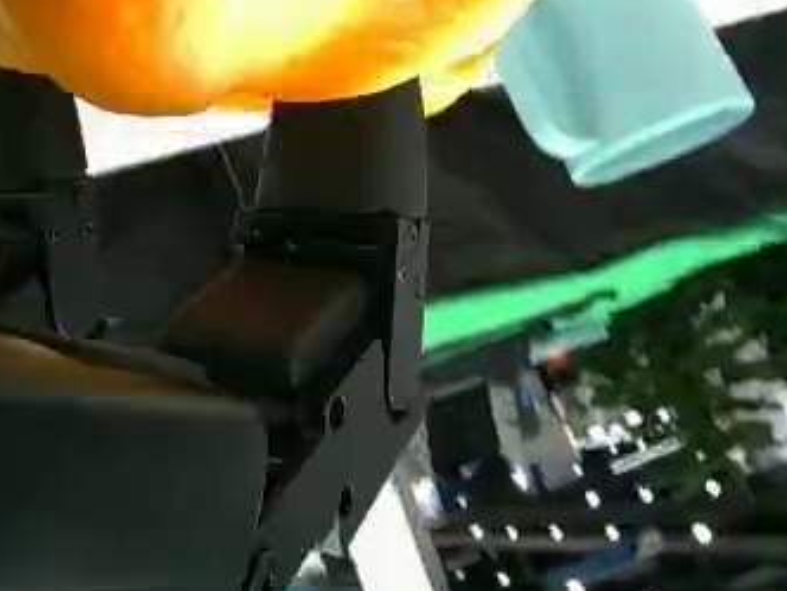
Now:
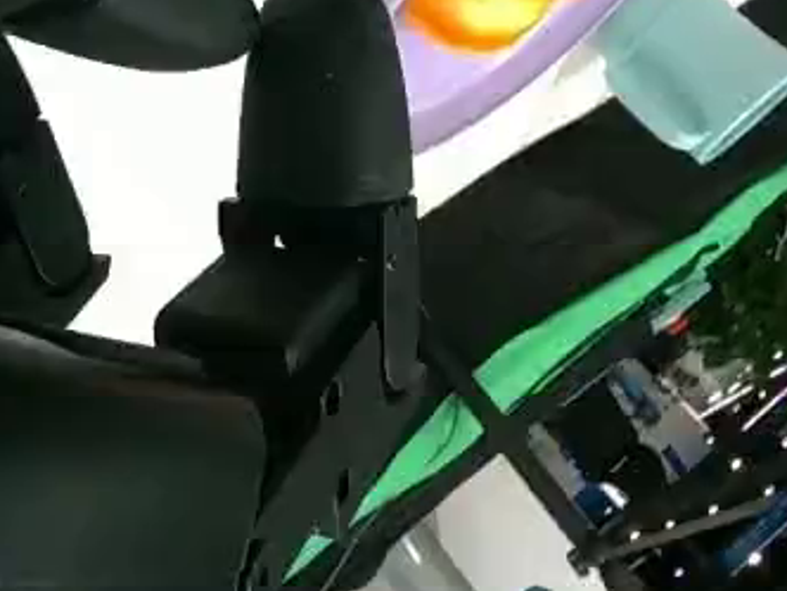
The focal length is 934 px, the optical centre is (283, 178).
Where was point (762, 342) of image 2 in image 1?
[653, 399]
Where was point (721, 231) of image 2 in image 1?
[627, 280]
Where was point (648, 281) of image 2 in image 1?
[530, 305]
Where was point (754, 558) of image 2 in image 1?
[576, 590]
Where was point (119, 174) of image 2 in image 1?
out of view
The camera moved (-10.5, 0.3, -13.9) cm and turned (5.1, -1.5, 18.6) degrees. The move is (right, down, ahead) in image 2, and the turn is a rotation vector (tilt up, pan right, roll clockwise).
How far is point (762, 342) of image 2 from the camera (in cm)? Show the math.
Match in image 1: (653, 399)
Lens distortion: small
Without the rotation = (653, 399) rotated by (-5.1, 1.5, -18.6) degrees = (755, 351)
Parallax in y = 351 − 342 = 9 px, too small to triangulate
Depth ≈ 404.9 cm
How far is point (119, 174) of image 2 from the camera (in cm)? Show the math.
Match in image 1: out of view, so can't triangulate
Depth ≈ 32.3 cm
